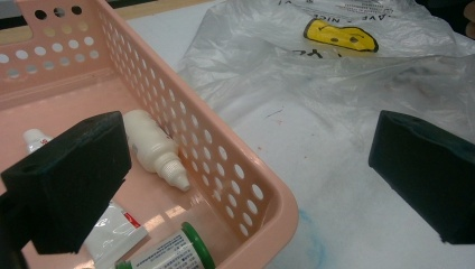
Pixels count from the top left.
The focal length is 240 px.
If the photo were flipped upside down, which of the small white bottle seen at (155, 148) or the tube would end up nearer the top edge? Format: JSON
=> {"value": "the tube"}
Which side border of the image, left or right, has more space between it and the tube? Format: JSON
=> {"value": "right"}
